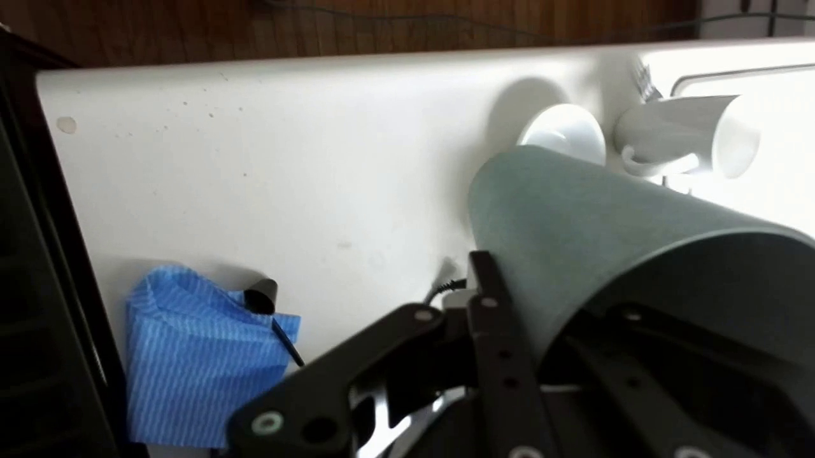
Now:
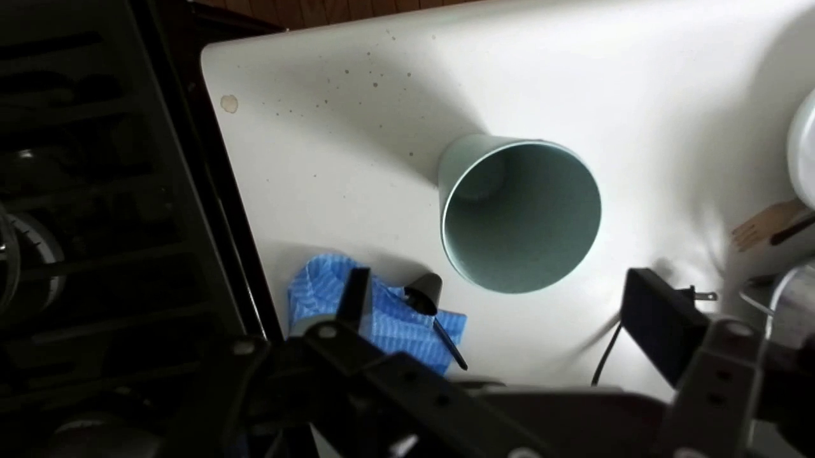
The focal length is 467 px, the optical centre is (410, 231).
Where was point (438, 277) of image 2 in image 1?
[273, 282]
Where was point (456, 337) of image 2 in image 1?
[292, 336]
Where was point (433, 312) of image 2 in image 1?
[271, 310]
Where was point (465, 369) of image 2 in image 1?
[301, 365]
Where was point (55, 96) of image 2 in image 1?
out of view
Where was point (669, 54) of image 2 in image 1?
[433, 106]
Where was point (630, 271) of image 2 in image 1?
moved
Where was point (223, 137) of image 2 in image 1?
[57, 156]
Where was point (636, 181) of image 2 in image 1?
[422, 197]
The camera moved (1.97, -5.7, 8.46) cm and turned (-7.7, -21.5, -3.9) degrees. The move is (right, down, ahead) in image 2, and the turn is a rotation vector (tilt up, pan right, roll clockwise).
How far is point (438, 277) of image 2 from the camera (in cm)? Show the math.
Same point in image 1: (273, 282)
Lens distortion: small
With the camera's turn undone = (273, 282) rotated by (7.7, 21.5, 3.9) degrees = (452, 214)
Disparity in y = 214 - 277 = -63 px
Pixels from centre = 214 - 231 = -17 px
Depth = (focal length · move down - pixels from centre · move ahead) / disparity = (467 · (-5.7) - (-17) · 8.46) / (-63) = (-2661.9 - (-143.82)) / (-63) = -2518.08 / (-63) = 40.0 cm
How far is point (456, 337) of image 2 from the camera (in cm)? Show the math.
Same point in image 1: (292, 336)
Lens distortion: small
With the camera's turn undone = (292, 336) rotated by (7.7, 21.5, 3.9) degrees = (466, 267)
Disparity in y = 267 - 337 = -70 px
Pixels from centre = 267 - 231 = 36 px
Depth = (focal length · move down - pixels from centre · move ahead) / disparity = (467 · (-5.7) - 36 · 8.46) / (-70) = (-2661.9 - 304.56) / (-70) = -2966.46 / (-70) = 42.4 cm
